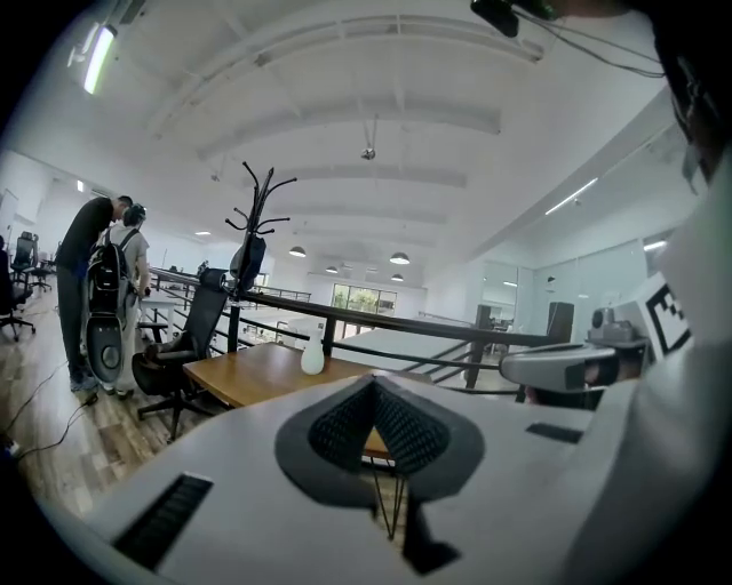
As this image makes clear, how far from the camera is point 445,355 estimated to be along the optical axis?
2.308 metres

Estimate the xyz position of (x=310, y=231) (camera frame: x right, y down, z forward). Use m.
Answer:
(-1.858, -1.901, 5.272)

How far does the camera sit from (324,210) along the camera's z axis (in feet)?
15.481

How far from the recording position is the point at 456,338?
37.48 inches

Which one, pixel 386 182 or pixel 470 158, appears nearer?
pixel 470 158

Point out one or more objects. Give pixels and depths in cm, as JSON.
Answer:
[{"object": "flower pot", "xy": [312, 354], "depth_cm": 71.5}, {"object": "coat stand", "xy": [253, 227], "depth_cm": 76.0}]

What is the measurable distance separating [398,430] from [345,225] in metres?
5.483

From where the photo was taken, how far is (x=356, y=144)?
8.044 ft

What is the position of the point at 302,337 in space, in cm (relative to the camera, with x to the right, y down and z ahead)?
(-45.3, 33.1, 112.9)

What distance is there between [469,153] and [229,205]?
5699 mm

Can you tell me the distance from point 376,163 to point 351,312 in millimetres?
3146

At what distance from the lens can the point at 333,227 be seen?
5.172m

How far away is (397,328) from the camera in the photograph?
1004 millimetres

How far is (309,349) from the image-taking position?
28.41 inches

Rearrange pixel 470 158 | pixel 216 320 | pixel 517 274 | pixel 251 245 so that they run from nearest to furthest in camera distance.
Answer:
pixel 251 245, pixel 216 320, pixel 470 158, pixel 517 274

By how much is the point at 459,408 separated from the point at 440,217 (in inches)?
192.92

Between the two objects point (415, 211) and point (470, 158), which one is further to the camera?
point (415, 211)

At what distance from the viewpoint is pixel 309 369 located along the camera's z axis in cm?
69.9
